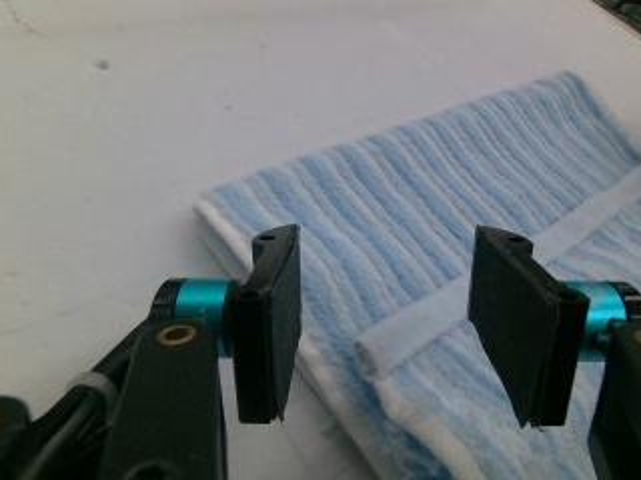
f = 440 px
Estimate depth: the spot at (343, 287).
6.1 in.
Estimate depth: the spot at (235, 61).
9.1 in.
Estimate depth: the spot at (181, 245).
6.1 in.
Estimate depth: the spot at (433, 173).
8.1 in.
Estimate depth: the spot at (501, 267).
3.5 in.
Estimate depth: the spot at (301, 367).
4.9 in.
